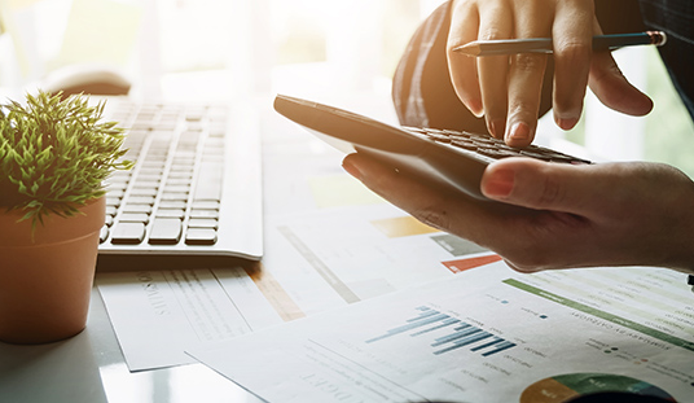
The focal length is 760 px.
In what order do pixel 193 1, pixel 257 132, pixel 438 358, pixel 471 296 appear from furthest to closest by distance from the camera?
pixel 193 1 > pixel 257 132 > pixel 471 296 > pixel 438 358

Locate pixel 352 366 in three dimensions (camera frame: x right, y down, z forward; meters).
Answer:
(0.00, 0.10, 0.46)

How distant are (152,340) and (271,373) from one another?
10 centimetres

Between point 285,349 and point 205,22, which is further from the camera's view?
point 205,22

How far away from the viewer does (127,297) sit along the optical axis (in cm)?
58

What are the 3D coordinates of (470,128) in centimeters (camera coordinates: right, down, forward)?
(16, -9, 96)

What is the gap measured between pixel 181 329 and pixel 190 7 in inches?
68.4

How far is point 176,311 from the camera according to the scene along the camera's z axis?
0.55 m

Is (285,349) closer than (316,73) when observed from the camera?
Yes

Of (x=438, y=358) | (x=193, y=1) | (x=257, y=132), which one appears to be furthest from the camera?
(x=193, y=1)

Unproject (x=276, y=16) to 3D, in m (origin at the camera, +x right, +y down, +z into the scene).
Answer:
(-0.21, -0.55, 2.27)

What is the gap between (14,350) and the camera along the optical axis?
1.65 ft

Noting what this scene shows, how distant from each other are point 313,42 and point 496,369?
2283 mm

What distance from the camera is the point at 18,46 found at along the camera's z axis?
4.14 feet

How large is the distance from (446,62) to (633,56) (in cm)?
149

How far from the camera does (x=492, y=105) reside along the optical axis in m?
0.70

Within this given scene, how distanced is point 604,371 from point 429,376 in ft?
0.34

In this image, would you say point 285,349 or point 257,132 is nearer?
point 285,349

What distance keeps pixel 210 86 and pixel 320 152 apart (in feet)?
3.98

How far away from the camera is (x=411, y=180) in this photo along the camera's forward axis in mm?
510

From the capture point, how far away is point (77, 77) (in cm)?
123

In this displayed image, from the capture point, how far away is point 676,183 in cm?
50

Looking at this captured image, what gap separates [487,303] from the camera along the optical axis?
553 mm
